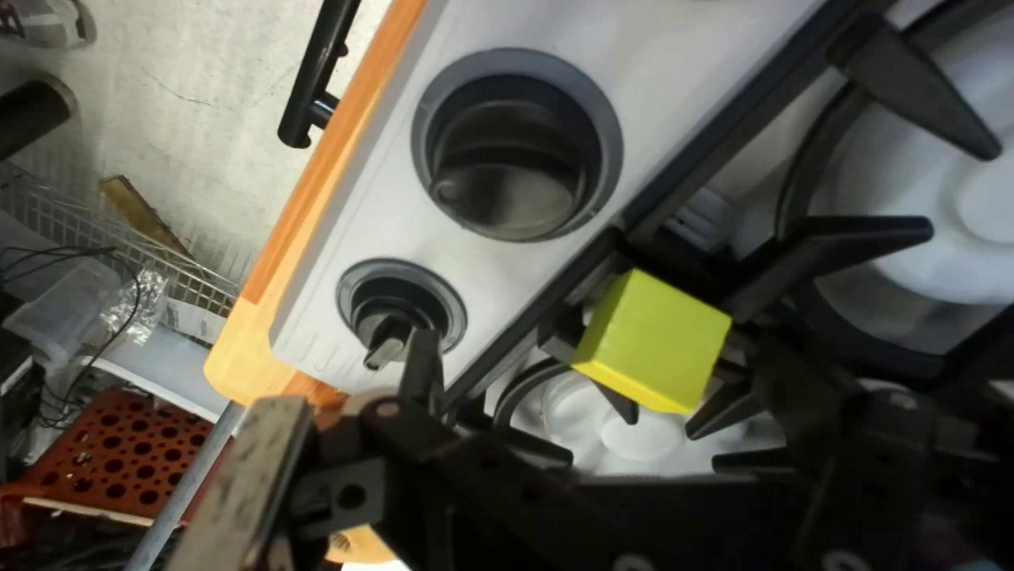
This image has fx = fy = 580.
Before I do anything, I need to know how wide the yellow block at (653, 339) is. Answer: 3.5 centimetres.
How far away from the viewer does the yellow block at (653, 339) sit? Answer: 15.1 centimetres.
